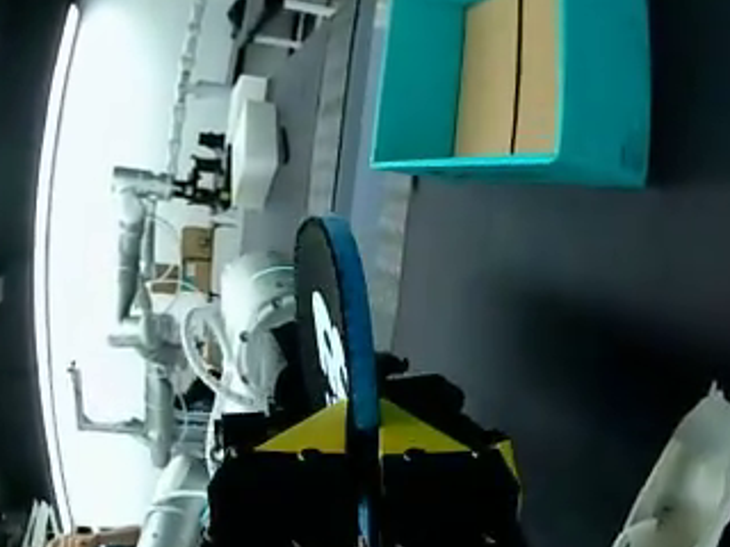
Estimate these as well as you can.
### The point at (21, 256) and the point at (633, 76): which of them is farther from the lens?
the point at (21, 256)

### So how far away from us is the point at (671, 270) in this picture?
383mm

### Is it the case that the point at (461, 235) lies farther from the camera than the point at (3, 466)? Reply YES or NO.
NO

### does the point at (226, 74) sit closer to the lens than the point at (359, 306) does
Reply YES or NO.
NO

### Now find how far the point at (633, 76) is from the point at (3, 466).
6160mm

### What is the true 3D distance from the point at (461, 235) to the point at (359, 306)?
613mm

